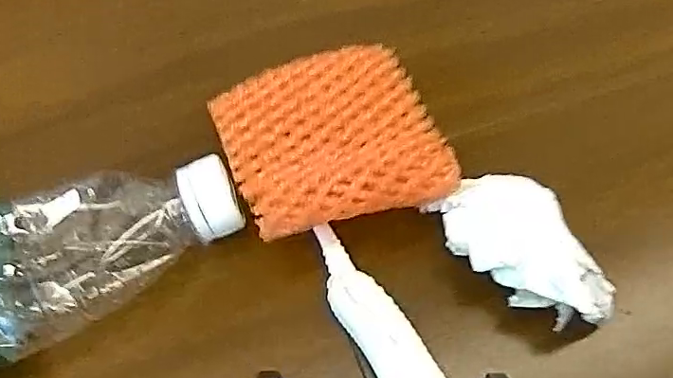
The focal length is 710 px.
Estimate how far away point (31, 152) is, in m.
0.318
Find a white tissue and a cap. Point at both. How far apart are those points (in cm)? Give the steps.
White tissue: at (507, 223), depth ≈ 26.8 cm
Cap: at (207, 192), depth ≈ 27.0 cm
Offset in the image plane ≈ 11.6 cm
Depth offset = 27.0 - 26.8 = 0.2 cm
Total distance = sqrt(offset in the image plane^2 + depth offset^2) = sqrt(11.6^2 + 0.2^2) = 11.6 cm
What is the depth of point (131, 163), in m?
0.316
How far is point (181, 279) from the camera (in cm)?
29.0
